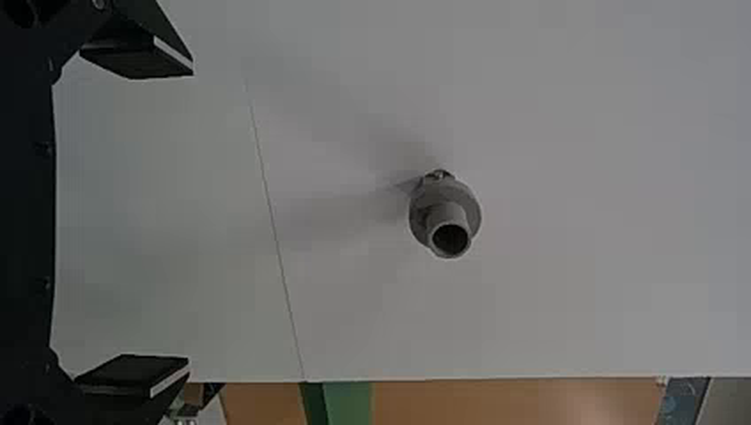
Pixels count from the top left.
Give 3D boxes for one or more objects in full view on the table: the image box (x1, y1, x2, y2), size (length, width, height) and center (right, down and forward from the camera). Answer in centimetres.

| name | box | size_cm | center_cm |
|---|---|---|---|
| gray plastic pipe fitting | [409, 170, 482, 259] | [6.5, 5.5, 12.5] | [6.6, -0.7, 37.4] |

